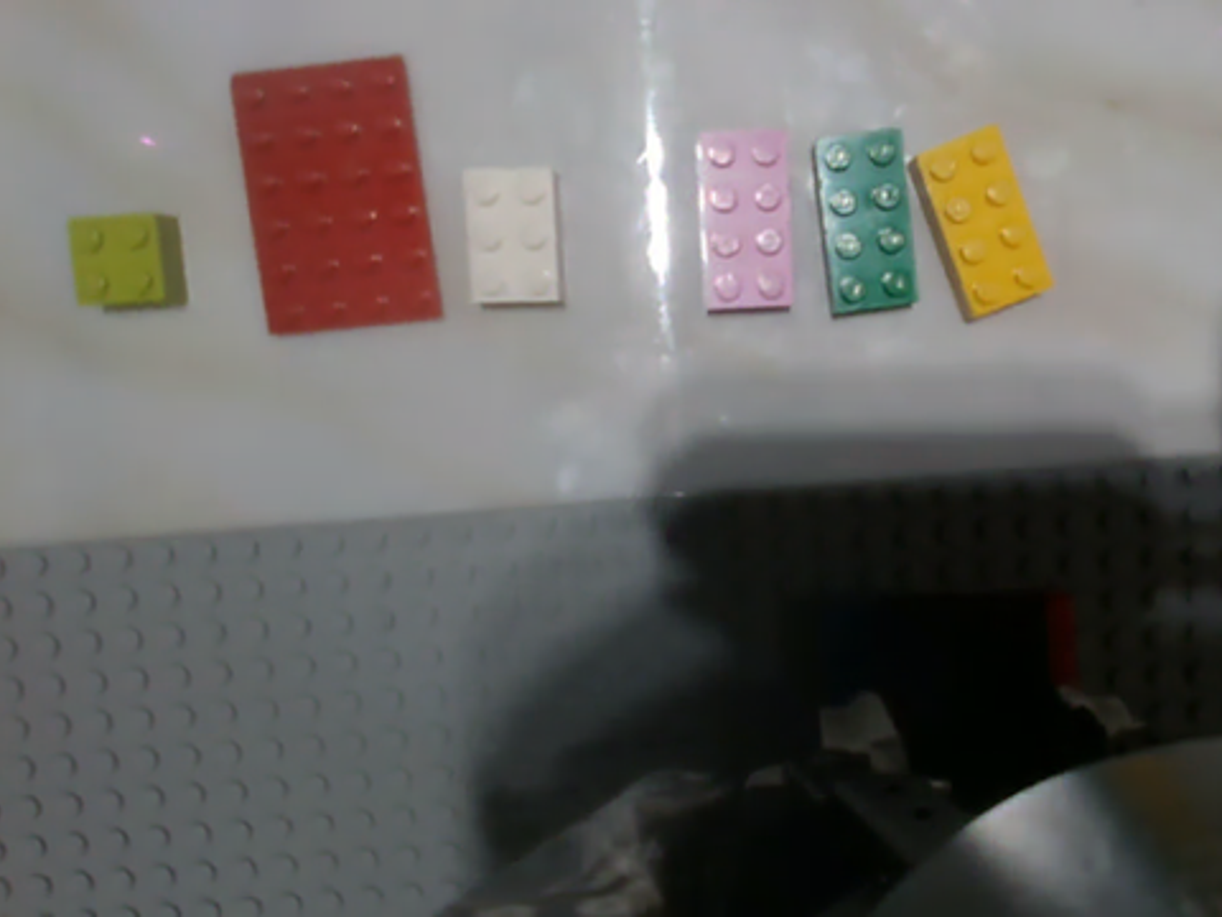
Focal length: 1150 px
1. Putting the lime square @ (128, 258) into the spot the pink brick @ (747, 222) currently occupies means moving it which way in the image, right or left?
Right.
2. Which item needs a wide doorway for the arm to carry it through, the lime square @ (128, 258) or the red plate @ (324, 194)?
The red plate.
3. If this image were rotated 180 degrees, on which side of the pink brick @ (747, 222) would the lime square @ (128, 258) be, left or right?
Right.
4. Which side, left or right, should the arm veer to avoid clipping the red plate @ (324, 194)?
Right.
5. If an opening were sized for the lime square @ (128, 258) but the red plate @ (324, 194) needed to pass through, would it be too wide or too narrow?
Too narrow.
